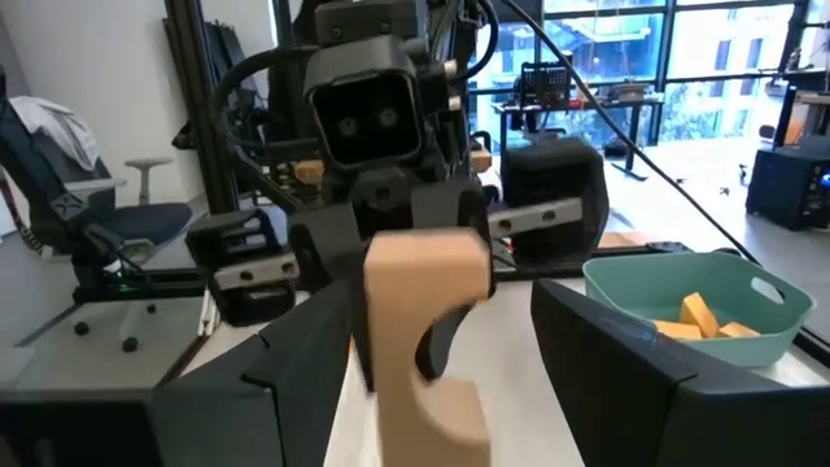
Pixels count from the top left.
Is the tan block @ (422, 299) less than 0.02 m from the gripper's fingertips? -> yes
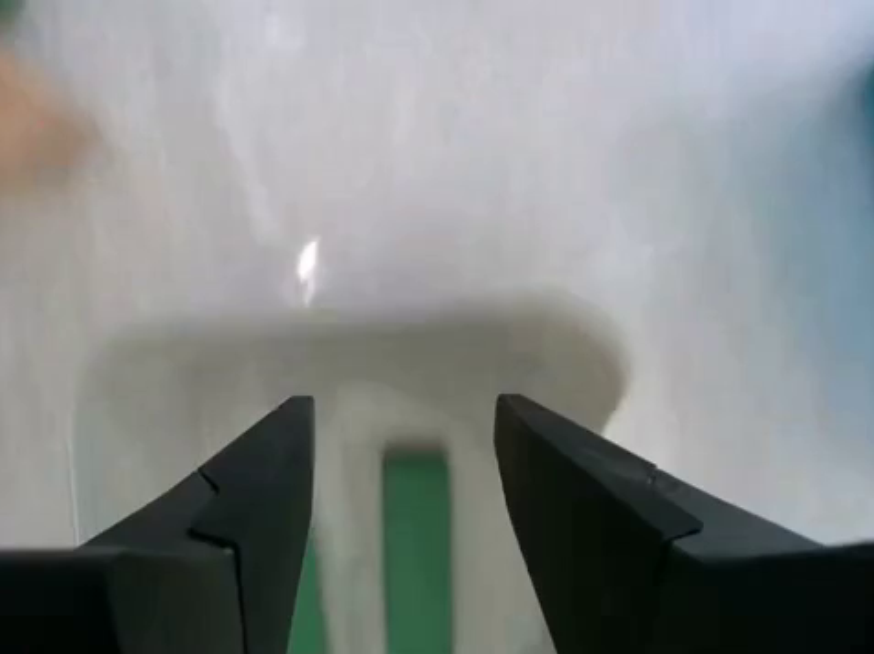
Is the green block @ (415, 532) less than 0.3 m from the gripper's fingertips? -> yes
